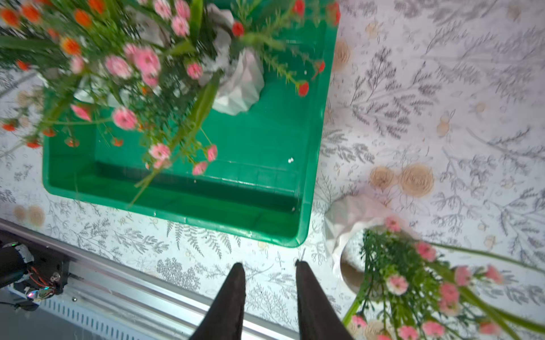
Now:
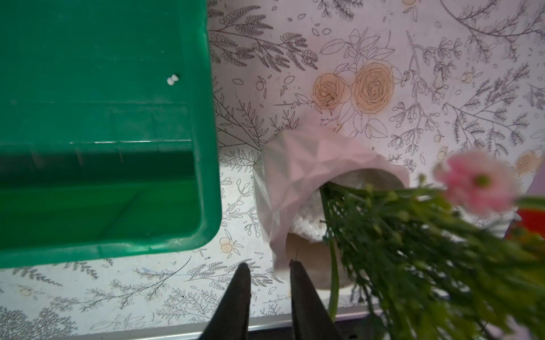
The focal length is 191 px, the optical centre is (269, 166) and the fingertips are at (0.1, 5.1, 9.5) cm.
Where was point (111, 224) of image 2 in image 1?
[251, 224]
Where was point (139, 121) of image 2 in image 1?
[269, 177]
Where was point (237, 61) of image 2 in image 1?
[325, 154]
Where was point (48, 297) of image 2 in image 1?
[195, 261]
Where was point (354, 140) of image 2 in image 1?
[400, 212]
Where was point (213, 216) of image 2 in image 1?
[303, 233]
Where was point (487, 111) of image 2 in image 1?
[538, 214]
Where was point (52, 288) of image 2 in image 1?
[199, 256]
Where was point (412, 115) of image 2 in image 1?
[453, 203]
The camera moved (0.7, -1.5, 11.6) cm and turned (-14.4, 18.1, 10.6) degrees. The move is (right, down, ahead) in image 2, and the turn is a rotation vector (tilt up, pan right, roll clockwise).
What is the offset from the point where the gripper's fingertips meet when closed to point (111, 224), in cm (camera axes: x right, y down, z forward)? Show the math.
Same point in image 1: (251, 224)
Lens distortion: small
With the camera's turn undone = (251, 224) rotated by (14.4, -18.1, -10.6) degrees = (196, 185)
Parallax in x = 196 - 111 = 85 px
Pixels from centre = 196 - 269 = -73 px
Depth = (focal length · move right - pixels from centre · move ahead) / parallax = (191 · 0.7 - (-73) · 11.6) / 85 = (133.7 - (-846.8)) / 85 = 980.5 / 85 = 11.5 cm
Right of the camera ≈ -9.5 cm
Down from the camera ≈ 3.3 cm
From the fingertips = (right, down, depth) - fingertips = (-9.5, 3.3, 11.5) - (0.1, 5.1, 9.5) = (-9.6, -1.8, 2.0) cm
Between the fingers? no
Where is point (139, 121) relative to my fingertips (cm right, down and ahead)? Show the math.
Same point in image 1: (269, 177)
Lens distortion: small
With the camera's turn undone = (269, 177) rotated by (14.4, -18.1, -10.6) degrees = (204, 133)
Parallax in x = 204 - 139 = 65 px
Pixels from centre = 204 - 269 = -65 px
Depth = (focal length · move right - pixels from centre · move ahead) / parallax = (191 · 0.7 - (-65) · 11.6) / 65 = (133.7 - (-754)) / 65 = 887.7 / 65 = 13.7 cm
Right of the camera ≈ -9.3 cm
Down from the camera ≈ -3.0 cm
From the fingertips = (right, down, depth) - fingertips = (-9.3, -3.0, 13.7) - (0.1, 5.1, 9.5) = (-9.4, -8.1, 4.2) cm
Between the fingers? no
